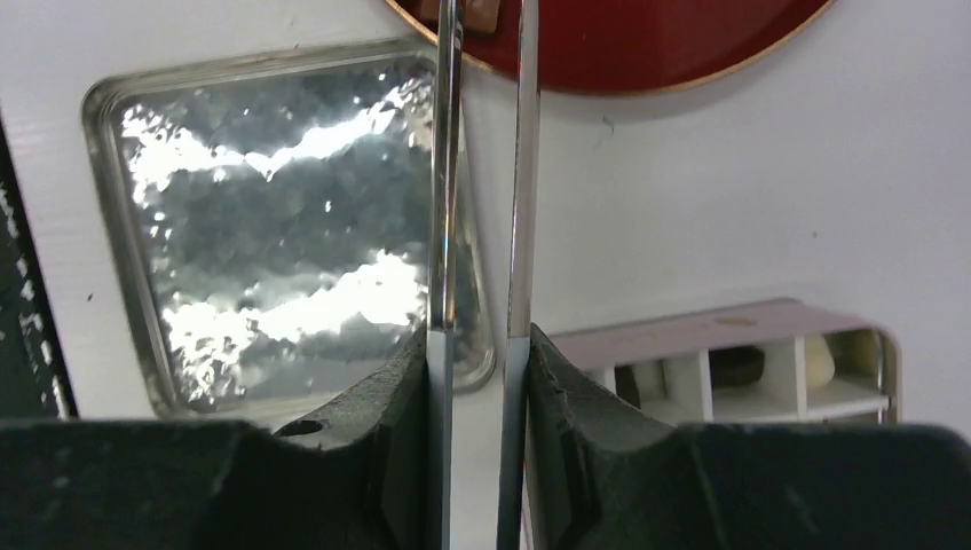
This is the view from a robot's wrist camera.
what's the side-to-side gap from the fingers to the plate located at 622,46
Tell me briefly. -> Should be 73 mm right.
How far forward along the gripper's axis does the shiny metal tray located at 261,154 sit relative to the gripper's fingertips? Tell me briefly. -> Estimated 128 mm.
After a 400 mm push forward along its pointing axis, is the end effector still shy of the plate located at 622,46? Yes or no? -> No
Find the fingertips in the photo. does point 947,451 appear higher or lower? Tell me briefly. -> In the photo, point 947,451 appears lower than the fingertips.
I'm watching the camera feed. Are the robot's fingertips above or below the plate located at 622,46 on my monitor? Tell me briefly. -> The robot's fingertips appear below the plate located at 622,46 in the frame.
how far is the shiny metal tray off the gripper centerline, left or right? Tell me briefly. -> Should be 112 mm left.
